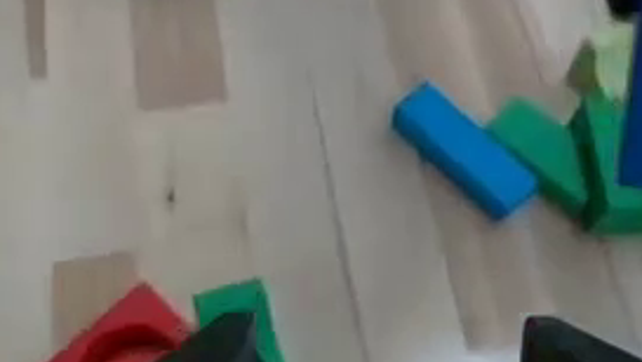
What's the depth of pixel (483, 208) in this frame? 0.361 m
Find the depth of pixel (586, 243). 0.358 m
Camera-to-pixel (530, 88) range? 0.399 m
Depth reading at pixel (71, 8)? 0.409 m
Any idea how far pixel (511, 226) is from pixel (36, 8)? 0.272 m
Depth to pixel (506, 170), please. 0.358 m
Give me the depth of pixel (511, 226). 0.360 m
Estimate depth: pixel (36, 8). 0.408 m
